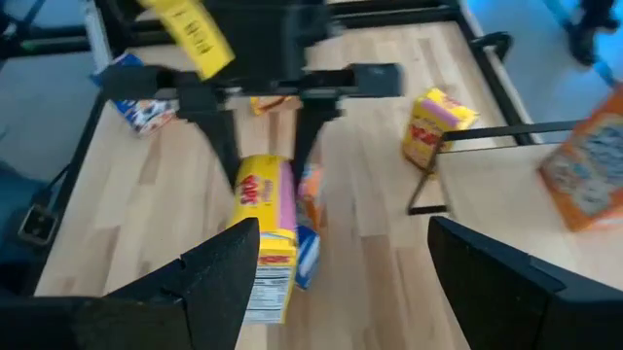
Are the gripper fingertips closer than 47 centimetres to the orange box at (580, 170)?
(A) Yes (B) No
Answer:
(A) Yes
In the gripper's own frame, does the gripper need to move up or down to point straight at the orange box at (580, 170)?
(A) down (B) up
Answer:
(A) down
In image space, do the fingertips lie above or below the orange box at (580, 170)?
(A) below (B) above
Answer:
(A) below
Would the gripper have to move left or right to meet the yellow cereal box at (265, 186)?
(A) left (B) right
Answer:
(A) left
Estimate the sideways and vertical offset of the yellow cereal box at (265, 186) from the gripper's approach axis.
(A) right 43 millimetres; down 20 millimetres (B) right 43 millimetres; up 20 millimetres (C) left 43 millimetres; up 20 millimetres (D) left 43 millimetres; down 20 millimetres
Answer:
(D) left 43 millimetres; down 20 millimetres
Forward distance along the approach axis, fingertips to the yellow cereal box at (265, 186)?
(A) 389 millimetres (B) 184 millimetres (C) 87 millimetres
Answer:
(C) 87 millimetres
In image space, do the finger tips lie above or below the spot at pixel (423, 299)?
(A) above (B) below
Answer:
(A) above
